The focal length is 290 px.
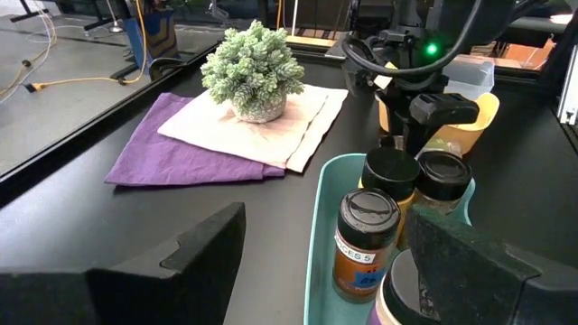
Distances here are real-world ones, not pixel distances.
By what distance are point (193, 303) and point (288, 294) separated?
0.232 m

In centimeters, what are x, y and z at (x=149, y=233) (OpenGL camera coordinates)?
(-16.2, -7.7, -33.1)

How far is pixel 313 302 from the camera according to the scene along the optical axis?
0.724 ft

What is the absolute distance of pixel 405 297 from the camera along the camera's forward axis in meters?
0.154

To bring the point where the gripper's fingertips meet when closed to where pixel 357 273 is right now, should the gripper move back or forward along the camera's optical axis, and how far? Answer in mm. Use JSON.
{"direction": "forward", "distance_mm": 123}

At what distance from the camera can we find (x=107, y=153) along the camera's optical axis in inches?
17.30

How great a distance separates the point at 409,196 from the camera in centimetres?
24.1

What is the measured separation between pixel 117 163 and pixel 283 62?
0.272 metres

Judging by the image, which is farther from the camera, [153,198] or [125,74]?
[125,74]

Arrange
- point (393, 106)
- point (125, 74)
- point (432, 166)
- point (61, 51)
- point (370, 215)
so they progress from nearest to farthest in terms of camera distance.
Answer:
point (370, 215) → point (432, 166) → point (393, 106) → point (125, 74) → point (61, 51)

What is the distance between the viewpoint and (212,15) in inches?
121.59

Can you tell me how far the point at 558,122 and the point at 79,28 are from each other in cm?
506.8

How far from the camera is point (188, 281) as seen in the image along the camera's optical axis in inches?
2.47

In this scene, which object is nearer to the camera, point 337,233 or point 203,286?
point 203,286

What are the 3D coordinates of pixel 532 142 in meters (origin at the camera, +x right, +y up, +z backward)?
(0.377, 0.037, -0.453)

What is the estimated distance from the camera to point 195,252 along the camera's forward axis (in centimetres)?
6.8

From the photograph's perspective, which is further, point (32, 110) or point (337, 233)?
point (32, 110)

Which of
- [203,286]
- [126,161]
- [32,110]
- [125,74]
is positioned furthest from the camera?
[125,74]

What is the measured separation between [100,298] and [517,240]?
1.306 feet

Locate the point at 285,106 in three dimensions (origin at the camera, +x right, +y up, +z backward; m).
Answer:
(-0.010, 0.105, -0.520)

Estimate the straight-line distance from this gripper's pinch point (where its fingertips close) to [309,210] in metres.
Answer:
0.248

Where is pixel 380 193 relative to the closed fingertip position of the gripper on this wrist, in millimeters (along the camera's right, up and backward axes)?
(58, -2, -114)

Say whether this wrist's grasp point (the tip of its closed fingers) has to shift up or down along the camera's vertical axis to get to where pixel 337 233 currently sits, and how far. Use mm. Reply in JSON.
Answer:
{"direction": "down", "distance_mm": 33}

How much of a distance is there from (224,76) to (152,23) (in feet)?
9.074

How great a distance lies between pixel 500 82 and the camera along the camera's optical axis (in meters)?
0.600

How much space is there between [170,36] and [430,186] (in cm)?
328.9

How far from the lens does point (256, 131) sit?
0.465 m
